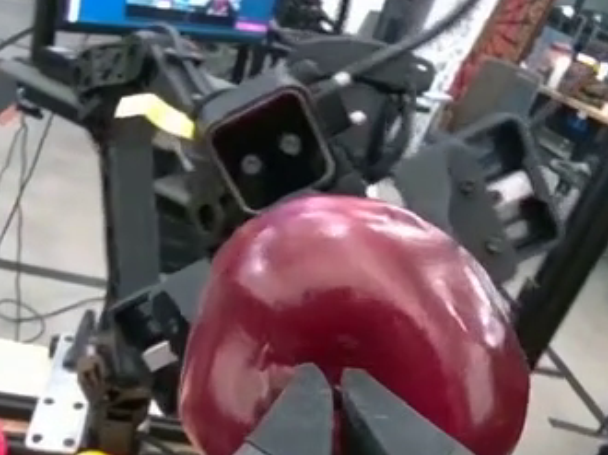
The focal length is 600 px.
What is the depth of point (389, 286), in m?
0.114
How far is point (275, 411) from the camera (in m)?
0.087
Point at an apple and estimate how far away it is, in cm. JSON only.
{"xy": [362, 332], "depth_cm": 11.4}
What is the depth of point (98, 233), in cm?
280.3
